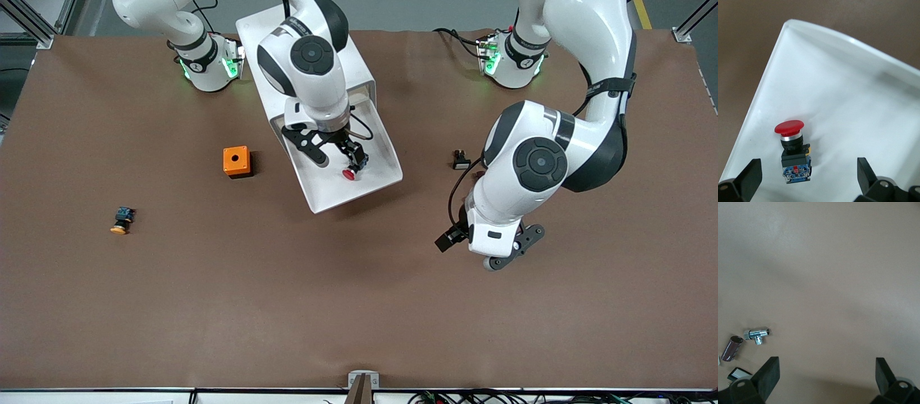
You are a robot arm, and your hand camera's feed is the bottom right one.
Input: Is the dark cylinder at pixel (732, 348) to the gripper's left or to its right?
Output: left
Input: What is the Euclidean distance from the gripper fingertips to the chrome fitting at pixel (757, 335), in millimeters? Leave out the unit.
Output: 311
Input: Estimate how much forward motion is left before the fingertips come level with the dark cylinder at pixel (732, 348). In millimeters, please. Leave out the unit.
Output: 240
